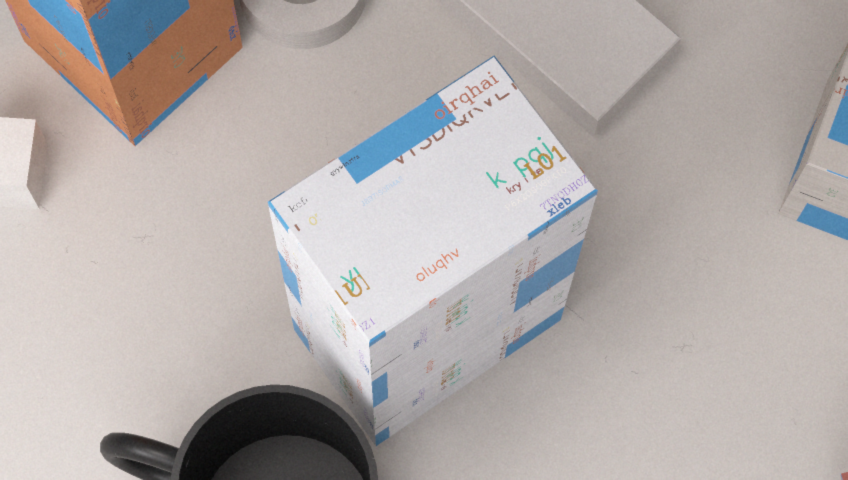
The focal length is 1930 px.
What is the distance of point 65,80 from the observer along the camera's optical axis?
2.875 feet

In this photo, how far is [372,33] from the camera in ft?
2.908

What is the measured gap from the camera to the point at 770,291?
2.789ft

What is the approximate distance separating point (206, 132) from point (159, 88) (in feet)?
0.126

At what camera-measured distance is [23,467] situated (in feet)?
2.700

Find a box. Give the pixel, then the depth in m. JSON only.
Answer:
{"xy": [432, 248], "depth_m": 0.673}

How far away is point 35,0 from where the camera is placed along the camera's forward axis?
31.01 inches

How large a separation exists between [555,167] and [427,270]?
5.9 cm

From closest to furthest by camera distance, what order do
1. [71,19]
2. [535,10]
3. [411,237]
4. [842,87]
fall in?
[411,237] < [71,19] < [842,87] < [535,10]

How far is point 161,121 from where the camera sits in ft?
2.855

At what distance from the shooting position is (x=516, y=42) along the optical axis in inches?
33.93

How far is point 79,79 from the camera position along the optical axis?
84.7 centimetres

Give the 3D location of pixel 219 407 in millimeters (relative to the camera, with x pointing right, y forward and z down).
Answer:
(-79, 746, 65)

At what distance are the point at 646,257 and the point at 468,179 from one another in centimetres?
19.4

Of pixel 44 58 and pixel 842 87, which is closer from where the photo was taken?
pixel 842 87

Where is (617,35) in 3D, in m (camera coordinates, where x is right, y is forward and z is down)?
(0.086, 0.863, -0.091)

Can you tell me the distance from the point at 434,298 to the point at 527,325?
14.6 centimetres

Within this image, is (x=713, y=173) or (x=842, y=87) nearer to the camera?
(x=842, y=87)
